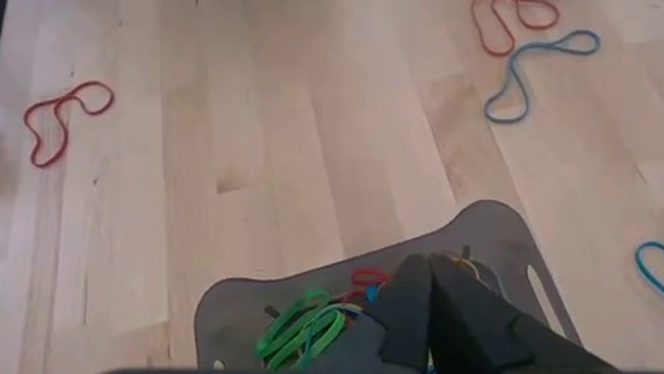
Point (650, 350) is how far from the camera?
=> 27.0 centimetres.
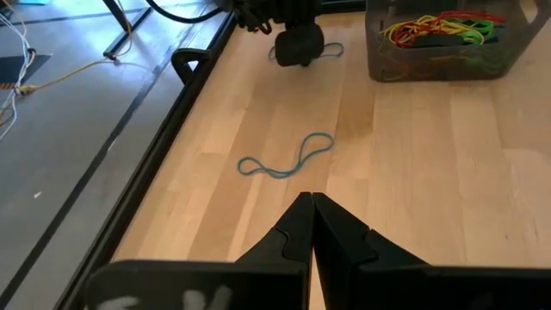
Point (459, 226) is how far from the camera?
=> 27.3 centimetres.
